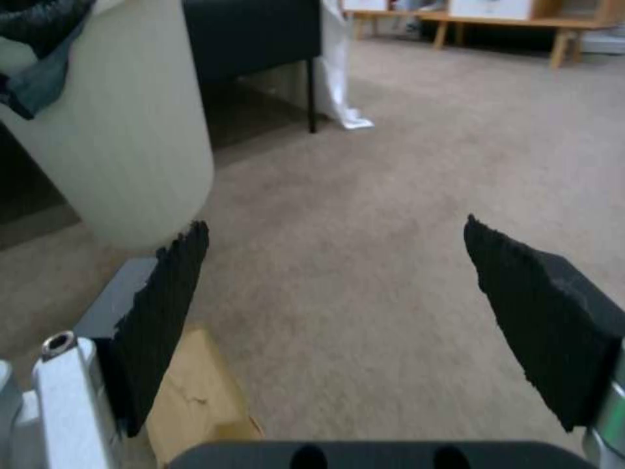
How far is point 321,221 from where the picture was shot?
703mm

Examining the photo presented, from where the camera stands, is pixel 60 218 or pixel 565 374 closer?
pixel 565 374

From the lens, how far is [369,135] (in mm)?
1058

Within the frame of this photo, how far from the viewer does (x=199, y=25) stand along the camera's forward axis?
2.594ft

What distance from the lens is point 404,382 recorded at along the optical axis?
41.7 cm

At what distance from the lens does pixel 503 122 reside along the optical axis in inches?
42.17

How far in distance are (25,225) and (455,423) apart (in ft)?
3.190

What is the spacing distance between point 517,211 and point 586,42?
1688mm

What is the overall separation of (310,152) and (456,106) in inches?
25.40

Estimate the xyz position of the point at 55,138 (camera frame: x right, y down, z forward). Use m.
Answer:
(-0.255, -0.072, 0.311)

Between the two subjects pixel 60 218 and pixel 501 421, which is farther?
pixel 60 218

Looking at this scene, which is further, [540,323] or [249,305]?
[249,305]

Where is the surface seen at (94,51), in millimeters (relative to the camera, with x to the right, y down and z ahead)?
(-195, -123, 280)

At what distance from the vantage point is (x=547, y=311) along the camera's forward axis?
85mm

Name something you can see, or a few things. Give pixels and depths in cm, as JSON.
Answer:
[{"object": "bag", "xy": [195, 397], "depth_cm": 34.8}]

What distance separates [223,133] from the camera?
1.149 metres

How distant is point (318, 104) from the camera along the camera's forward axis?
116.0 cm

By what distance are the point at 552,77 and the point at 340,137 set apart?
1.119 metres
